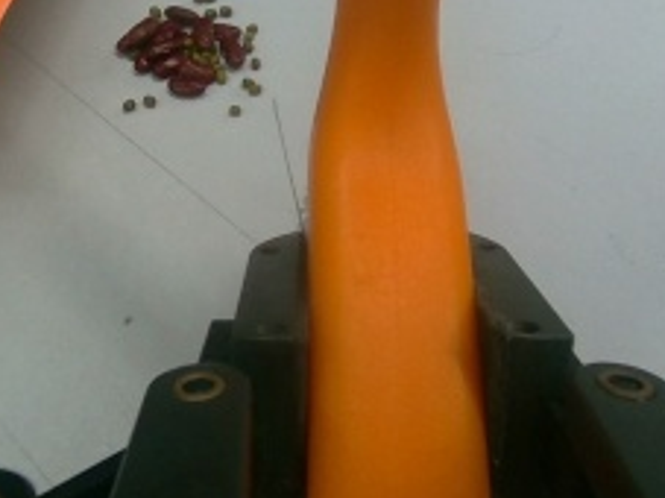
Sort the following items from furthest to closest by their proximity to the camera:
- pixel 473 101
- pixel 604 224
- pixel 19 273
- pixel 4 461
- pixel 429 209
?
pixel 473 101, pixel 604 224, pixel 19 273, pixel 4 461, pixel 429 209

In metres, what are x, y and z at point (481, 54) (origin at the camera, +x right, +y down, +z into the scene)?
(0.063, -0.083, 0.272)

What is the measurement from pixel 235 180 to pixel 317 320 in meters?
0.148

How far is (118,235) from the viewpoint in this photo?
21.2cm

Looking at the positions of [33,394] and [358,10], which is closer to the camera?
[358,10]

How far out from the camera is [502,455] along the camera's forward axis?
79 millimetres

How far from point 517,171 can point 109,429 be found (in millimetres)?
164

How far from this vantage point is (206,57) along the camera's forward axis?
256mm

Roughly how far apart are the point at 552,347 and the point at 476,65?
0.698 feet

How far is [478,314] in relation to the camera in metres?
0.086

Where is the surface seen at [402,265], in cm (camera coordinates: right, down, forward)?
(1.0, 0.2, 8.9)

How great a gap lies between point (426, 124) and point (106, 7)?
223mm

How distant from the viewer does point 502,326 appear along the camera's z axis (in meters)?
0.079

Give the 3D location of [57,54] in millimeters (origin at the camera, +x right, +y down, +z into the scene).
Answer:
(-113, -80, 257)

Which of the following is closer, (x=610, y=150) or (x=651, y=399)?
(x=651, y=399)

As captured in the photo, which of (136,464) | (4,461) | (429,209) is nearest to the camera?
(136,464)

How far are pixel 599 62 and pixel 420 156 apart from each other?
21.1 cm

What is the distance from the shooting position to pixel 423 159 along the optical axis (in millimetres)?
98

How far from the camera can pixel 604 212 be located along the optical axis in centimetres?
22.9

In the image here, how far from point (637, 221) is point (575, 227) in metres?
0.023

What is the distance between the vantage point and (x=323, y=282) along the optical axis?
89mm

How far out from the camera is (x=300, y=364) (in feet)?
0.258

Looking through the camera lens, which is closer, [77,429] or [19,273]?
[77,429]
